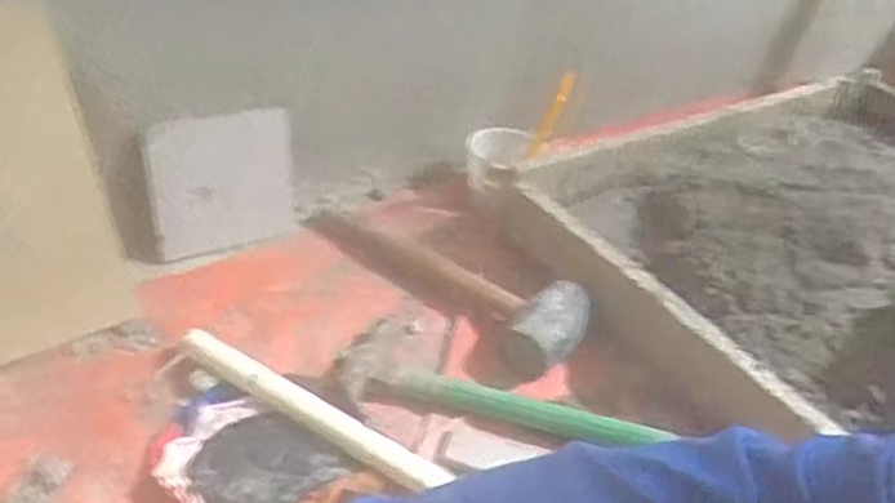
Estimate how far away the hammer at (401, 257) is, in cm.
82.1
